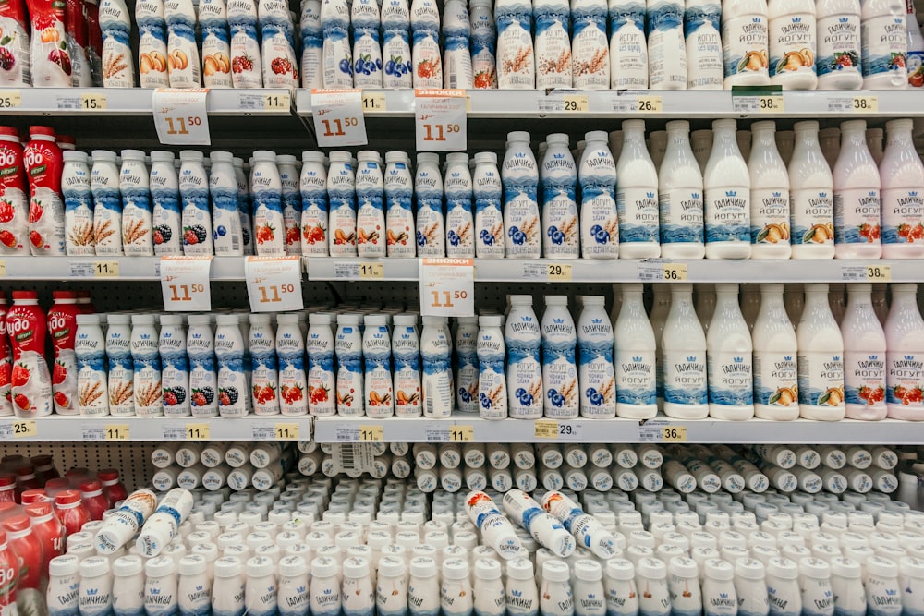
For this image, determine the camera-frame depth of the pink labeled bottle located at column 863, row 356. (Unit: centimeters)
118.3 cm
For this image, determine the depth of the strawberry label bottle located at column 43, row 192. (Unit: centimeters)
119.1 cm
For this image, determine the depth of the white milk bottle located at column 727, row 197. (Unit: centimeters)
116.5 cm
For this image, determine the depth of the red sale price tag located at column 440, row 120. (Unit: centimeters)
114.4 cm
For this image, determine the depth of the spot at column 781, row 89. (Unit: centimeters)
114.4 cm
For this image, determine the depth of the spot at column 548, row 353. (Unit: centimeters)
119.2 cm
